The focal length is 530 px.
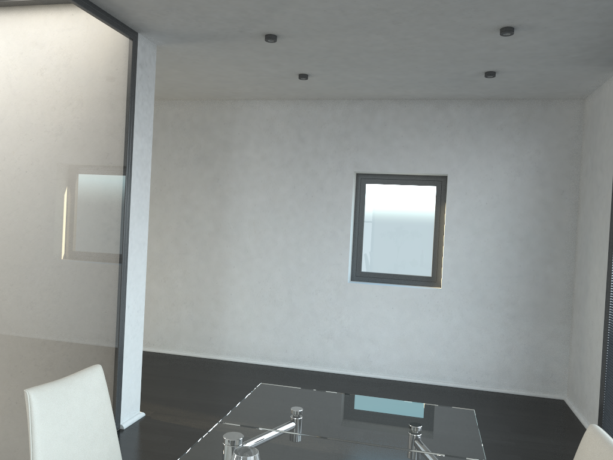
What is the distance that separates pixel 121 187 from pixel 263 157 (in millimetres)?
2134

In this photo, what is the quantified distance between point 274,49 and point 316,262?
7.37 feet

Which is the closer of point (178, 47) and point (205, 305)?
point (178, 47)

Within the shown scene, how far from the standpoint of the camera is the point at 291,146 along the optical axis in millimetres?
5370

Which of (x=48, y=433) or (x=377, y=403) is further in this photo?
(x=377, y=403)

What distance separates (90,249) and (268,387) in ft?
5.04

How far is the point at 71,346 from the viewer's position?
10.2 ft

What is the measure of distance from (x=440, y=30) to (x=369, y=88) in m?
1.50

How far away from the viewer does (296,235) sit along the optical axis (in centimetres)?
536

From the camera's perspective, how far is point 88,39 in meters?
3.10

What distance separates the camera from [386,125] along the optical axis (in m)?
5.15

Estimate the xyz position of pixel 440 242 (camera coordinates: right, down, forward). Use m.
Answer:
(1.32, 0.12, 5.24)

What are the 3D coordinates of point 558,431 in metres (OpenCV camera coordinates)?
(1.90, 1.52, 4.01)

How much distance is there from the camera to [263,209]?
5.44m

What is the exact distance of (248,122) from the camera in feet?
18.0

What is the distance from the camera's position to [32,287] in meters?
2.77

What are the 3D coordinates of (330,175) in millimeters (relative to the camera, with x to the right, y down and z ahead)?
(235, -545, 5283)

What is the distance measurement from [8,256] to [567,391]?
15.1 feet

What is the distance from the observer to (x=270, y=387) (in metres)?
2.38

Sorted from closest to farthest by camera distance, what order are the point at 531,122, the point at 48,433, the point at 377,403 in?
the point at 48,433 < the point at 377,403 < the point at 531,122

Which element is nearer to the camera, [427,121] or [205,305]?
[427,121]

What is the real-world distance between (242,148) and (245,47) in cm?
178

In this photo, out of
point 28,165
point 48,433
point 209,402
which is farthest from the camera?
point 209,402
